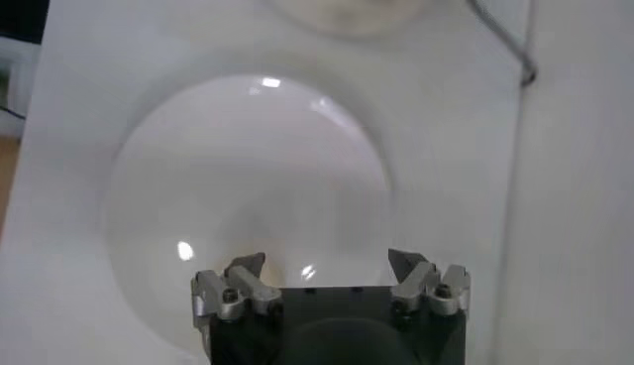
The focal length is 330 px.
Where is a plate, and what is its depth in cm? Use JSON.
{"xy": [248, 178], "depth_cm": 37.8}
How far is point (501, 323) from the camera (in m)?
0.445
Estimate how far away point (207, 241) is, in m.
0.366
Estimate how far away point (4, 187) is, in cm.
96.7
